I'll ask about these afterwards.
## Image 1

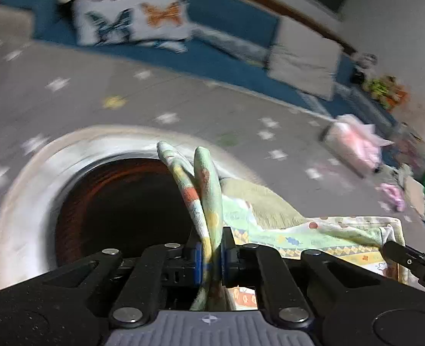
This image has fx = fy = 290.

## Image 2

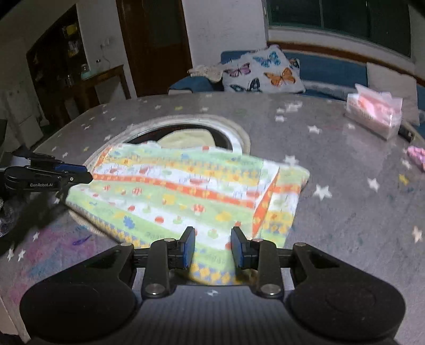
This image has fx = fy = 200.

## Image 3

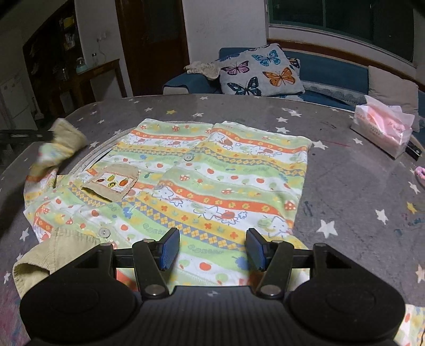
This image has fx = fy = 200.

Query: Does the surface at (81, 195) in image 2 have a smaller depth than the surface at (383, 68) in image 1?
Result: Yes.
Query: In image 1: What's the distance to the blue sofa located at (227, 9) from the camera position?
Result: 159.0cm.
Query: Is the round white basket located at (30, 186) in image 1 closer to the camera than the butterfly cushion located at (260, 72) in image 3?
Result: Yes.
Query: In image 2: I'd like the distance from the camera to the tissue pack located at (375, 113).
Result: 27.1cm.
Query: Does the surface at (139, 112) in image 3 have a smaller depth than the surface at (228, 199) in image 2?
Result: No.
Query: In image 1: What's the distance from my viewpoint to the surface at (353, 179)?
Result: 49.7cm.
